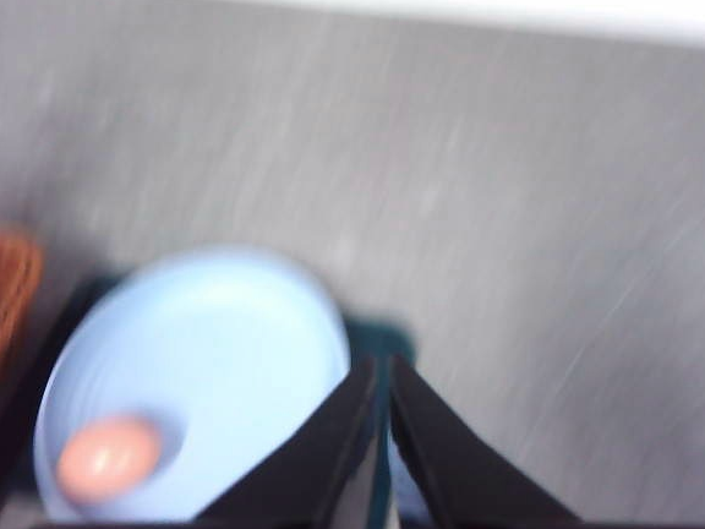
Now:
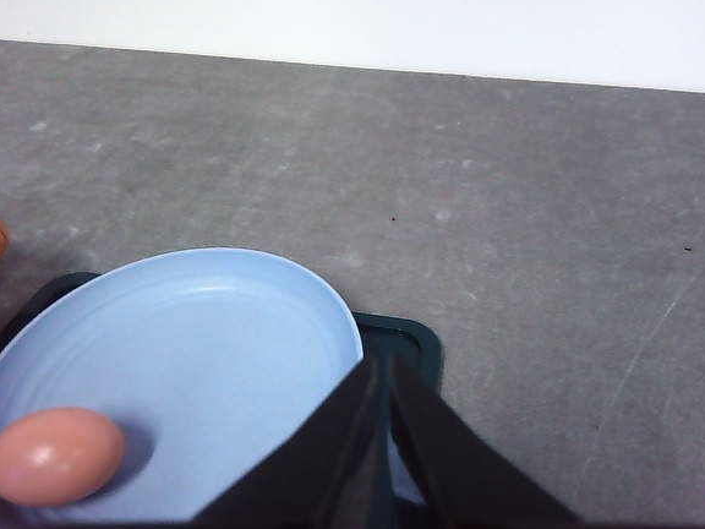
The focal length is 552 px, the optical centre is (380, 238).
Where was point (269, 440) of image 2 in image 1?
[274, 435]
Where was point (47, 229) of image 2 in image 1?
[69, 223]
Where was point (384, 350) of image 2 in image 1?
[368, 350]
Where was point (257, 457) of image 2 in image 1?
[265, 450]
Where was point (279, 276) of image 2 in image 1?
[277, 285]
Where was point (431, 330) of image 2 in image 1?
[409, 329]
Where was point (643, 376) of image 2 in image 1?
[584, 371]
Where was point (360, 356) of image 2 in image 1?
[345, 371]
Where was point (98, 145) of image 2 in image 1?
[102, 121]
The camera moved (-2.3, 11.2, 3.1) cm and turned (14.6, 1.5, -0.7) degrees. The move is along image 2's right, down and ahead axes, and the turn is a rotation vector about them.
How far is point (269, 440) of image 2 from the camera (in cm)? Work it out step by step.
Match in image 1: (274, 435)
Lens distortion: small
With the camera's turn undone = (274, 435) rotated by (-14.6, -1.5, 0.7) degrees = (239, 614)
Parallax in y = 614 − 440 = 174 px
Pixels from centre = 614 − 238 = 376 px
Depth = (focal length × move down − pixels from centre × move ahead) / parallax = (552 × 11.2 − 376 × 3.1) / 174 = (6182.4 − 1165.6) / 174 = 5016.8 / 174 = 28.8 cm
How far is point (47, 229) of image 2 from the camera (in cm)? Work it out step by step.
Match in image 1: (69, 223)
Lens distortion: small
With the camera's turn undone = (69, 223) rotated by (-14.6, -1.5, 0.7) degrees = (41, 363)
Parallax in y = 363 − 229 = 134 px
Pixels from centre = 363 − 238 = 125 px
Depth = (focal length × move down − pixels from centre × move ahead) / parallax = (552 × 11.2 − 125 × 3.1) / 134 = (6182.4 − 387.5) / 134 = 5794.9 / 134 = 43.2 cm
